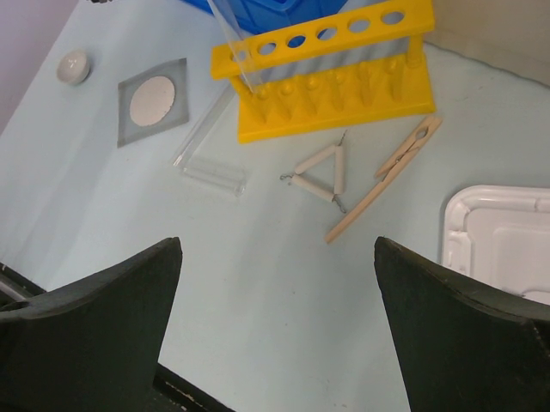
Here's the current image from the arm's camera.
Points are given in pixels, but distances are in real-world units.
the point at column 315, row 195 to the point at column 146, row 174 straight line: 9.8 inches
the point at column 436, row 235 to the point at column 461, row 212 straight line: 1.3 inches
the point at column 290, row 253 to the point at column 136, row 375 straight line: 10.9 inches
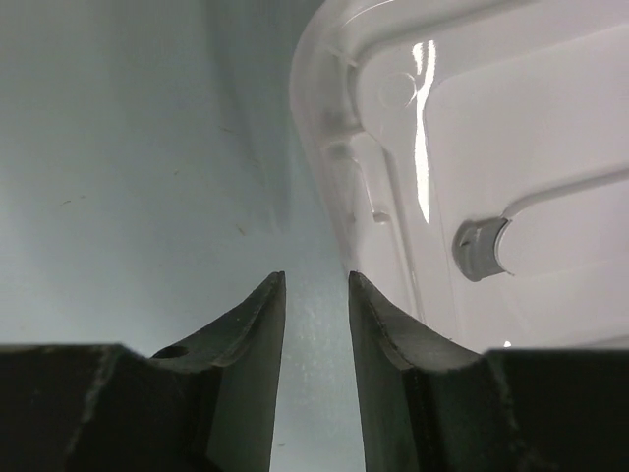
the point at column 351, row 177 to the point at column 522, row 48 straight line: 2.7 inches
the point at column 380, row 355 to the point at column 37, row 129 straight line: 5.9 inches
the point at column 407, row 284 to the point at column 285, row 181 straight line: 2.7 inches
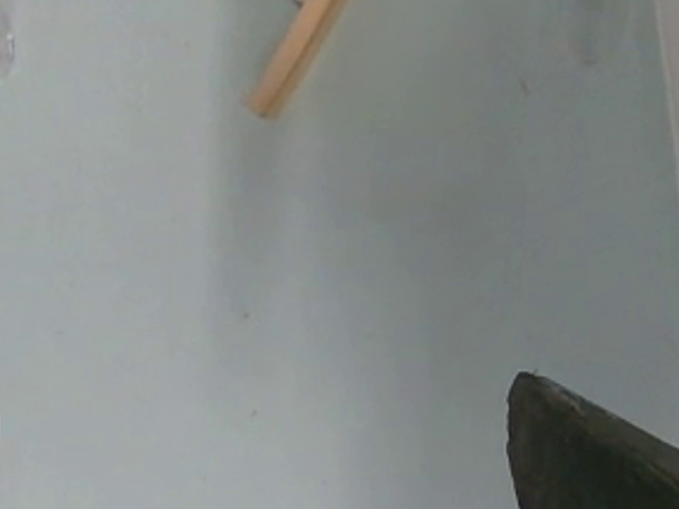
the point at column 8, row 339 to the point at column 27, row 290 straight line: 0.9 inches
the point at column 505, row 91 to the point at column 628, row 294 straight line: 2.6 inches
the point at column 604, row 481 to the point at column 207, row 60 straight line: 9.2 inches
